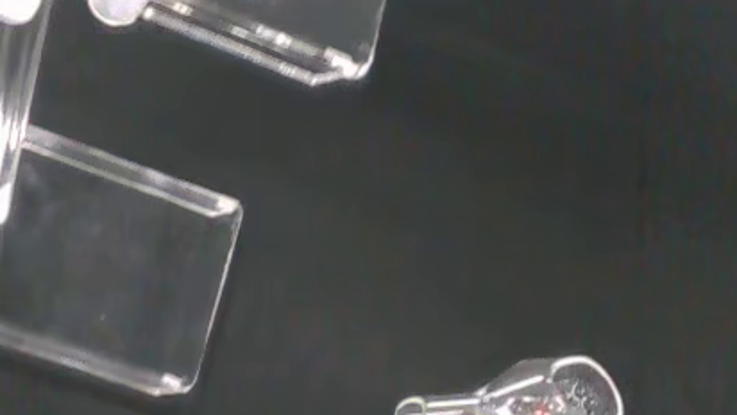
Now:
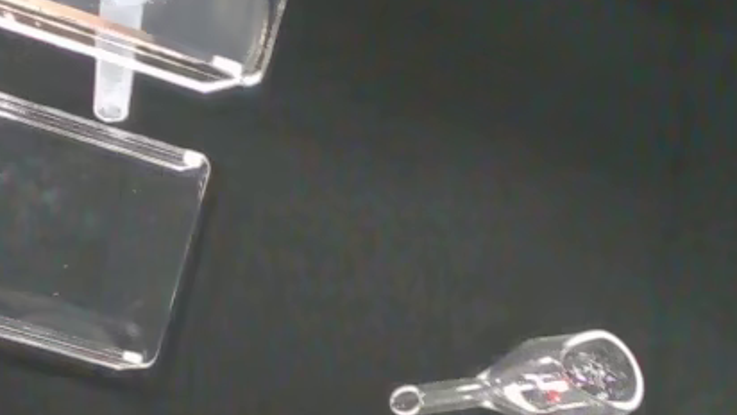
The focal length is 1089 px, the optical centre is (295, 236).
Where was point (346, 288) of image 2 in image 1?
[354, 318]
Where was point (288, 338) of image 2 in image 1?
[305, 360]
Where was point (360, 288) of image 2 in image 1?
[367, 319]
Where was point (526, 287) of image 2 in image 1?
[513, 325]
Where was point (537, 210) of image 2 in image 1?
[518, 259]
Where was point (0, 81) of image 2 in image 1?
[43, 125]
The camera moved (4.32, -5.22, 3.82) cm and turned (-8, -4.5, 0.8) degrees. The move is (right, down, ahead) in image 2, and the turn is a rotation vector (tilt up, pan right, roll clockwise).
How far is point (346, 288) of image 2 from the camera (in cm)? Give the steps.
In image 1: (354, 318)
Lens distortion: small
With the camera's turn undone = (354, 318) rotated by (8, 4.5, -0.8) degrees = (440, 164)
Disparity in y = 164 − 288 = -124 px
Pixels from centre = 164 − 236 = -72 px
Depth = (focal length × move down − pixels from centre × move ahead) / disparity = (1089 × (-5.22) − (-72) × 3.82) / (-124) = (-5684.58 − (-275.04)) / (-124) = -5409.54 / (-124) = 43.6 cm
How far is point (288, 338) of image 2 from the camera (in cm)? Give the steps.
In image 1: (305, 360)
Lens distortion: small
With the camera's turn undone = (305, 360) rotated by (8, 4.5, -0.8) degrees = (391, 207)
Disparity in y = 207 − 338 = -131 px
Pixels from centre = 207 − 236 = -29 px
Depth = (focal length × move down − pixels from centre × move ahead) / disparity = (1089 × (-5.22) − (-29) × 3.82) / (-131) = (-5684.58 − (-110.78)) / (-131) = -5573.8 / (-131) = 42.5 cm
